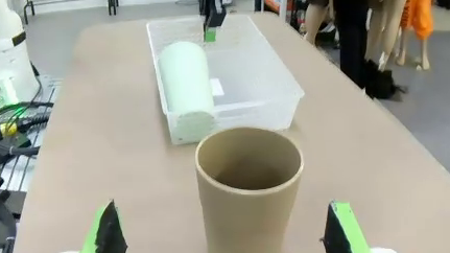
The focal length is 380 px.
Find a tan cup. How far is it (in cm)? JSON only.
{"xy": [250, 167], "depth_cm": 34.3}
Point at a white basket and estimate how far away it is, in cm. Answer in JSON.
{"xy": [254, 70], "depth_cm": 73.8}
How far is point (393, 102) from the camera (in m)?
2.27
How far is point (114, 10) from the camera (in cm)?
387.2
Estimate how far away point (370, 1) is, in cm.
200.5
